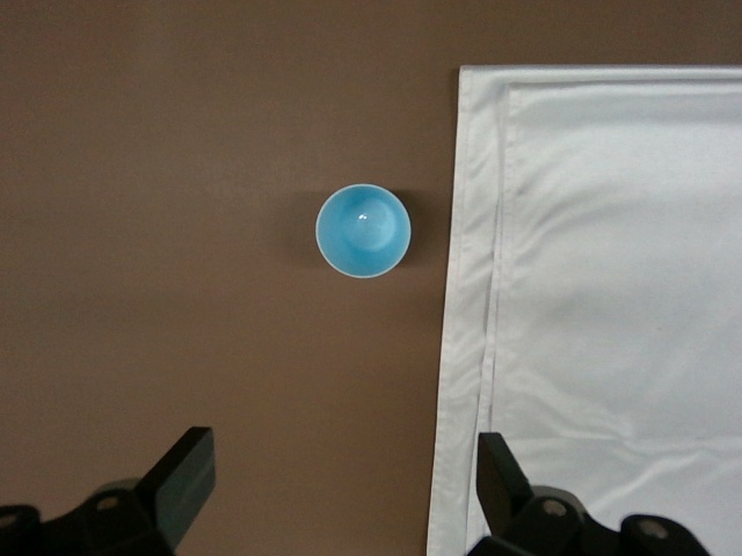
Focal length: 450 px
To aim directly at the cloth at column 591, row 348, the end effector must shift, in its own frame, down.
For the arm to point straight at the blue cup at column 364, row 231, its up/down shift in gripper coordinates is 0.088 metres up.
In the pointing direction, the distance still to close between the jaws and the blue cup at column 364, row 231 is 0.288 metres.
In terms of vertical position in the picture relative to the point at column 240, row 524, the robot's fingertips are further up.
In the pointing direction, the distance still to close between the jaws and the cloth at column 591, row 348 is 0.287 metres.
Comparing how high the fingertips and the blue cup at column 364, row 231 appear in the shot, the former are lower.
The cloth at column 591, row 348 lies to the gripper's right.
